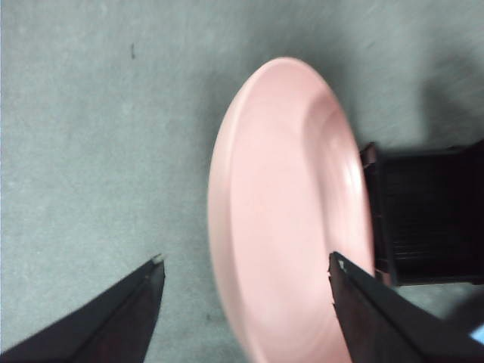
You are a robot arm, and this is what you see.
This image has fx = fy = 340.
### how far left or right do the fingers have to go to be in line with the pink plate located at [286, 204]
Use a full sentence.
To line the gripper up with the pink plate located at [286, 204], it needs to move 2.7 cm to the right.

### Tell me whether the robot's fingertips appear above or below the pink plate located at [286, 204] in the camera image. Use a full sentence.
The robot's fingertips appear below the pink plate located at [286, 204] in the camera image.

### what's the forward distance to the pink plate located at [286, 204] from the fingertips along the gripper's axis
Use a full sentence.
Projected onto the approach axis, the distance from the fingertips to the pink plate located at [286, 204] comes to 12.2 cm.

